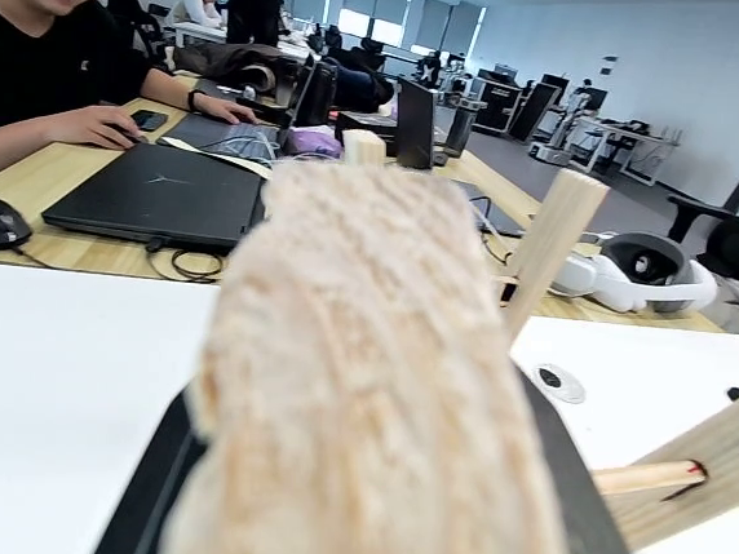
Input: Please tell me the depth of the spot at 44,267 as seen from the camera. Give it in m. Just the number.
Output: 0.409
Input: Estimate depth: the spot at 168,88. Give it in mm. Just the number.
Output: 1085
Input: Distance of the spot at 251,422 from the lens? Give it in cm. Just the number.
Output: 5.5
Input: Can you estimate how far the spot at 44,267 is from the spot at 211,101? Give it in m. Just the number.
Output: 0.824
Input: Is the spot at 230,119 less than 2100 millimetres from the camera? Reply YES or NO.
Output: YES.
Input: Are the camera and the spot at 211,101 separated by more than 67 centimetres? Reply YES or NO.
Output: YES.
